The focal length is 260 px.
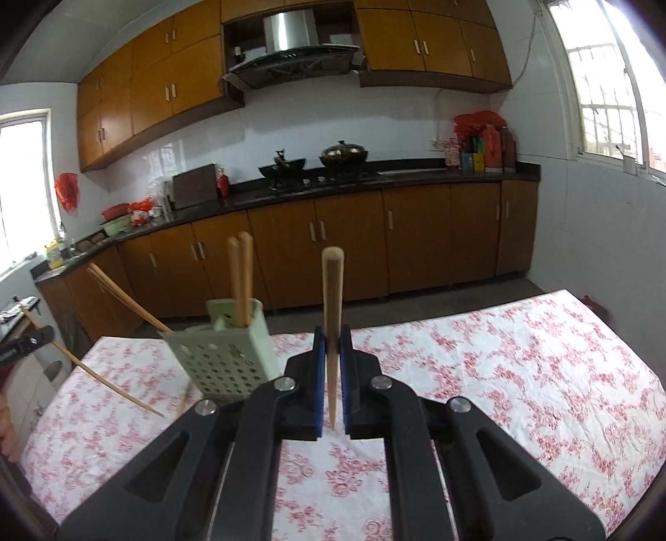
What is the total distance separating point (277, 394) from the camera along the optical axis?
2.86 inches

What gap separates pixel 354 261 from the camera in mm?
1477

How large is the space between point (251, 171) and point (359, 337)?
1.725 meters

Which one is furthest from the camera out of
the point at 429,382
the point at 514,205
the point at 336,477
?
the point at 514,205

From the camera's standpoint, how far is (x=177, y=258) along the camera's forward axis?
56.76 inches

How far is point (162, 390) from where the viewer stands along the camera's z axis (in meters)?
0.331

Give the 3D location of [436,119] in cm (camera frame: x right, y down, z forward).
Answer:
(80.4, -116.9, 159.8)

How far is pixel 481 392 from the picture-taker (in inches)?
10.76

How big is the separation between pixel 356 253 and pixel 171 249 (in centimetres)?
117.3

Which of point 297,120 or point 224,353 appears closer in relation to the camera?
point 224,353

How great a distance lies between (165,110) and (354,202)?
145.6 cm

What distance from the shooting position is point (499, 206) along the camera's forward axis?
1.324m

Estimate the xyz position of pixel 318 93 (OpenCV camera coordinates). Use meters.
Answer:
(-0.097, -1.301, 1.535)

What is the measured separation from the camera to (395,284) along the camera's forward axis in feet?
5.071

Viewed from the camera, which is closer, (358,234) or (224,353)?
(224,353)

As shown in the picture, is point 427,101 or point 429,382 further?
point 427,101

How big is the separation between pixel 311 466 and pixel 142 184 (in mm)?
2483

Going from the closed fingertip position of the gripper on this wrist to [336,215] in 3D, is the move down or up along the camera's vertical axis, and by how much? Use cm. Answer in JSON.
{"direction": "up", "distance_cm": 33.8}

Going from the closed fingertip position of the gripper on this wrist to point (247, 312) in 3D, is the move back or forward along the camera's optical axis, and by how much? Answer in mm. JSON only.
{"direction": "forward", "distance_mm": 106}

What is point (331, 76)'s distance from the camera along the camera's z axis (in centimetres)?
148.2

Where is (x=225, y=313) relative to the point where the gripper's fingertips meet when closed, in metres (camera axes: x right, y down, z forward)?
(-0.139, 0.018, 0.179)

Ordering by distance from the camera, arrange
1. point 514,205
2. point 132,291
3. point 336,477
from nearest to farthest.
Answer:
point 336,477, point 514,205, point 132,291

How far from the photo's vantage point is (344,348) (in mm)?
102

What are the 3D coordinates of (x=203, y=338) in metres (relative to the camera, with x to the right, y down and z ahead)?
(-0.144, 0.075, 0.254)

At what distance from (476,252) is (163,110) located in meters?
2.313

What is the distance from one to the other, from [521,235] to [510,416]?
5.428ft

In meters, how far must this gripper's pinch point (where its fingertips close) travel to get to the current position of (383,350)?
0.287
